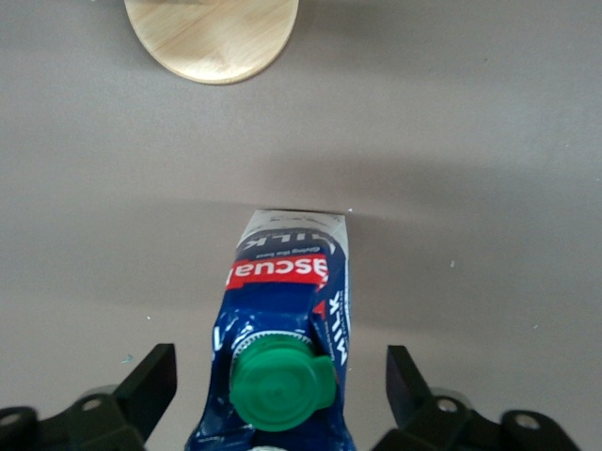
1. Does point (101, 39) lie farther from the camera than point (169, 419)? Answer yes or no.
no
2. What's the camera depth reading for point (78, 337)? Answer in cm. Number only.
34.1
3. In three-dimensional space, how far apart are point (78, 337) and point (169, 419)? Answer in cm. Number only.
12.0
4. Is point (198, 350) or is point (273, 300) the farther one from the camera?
point (198, 350)
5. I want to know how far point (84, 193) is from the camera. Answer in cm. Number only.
30.5
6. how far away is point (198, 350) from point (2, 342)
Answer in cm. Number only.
18.9
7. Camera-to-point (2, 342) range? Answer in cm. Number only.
34.5
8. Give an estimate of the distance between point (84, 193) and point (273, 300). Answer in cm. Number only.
25.3
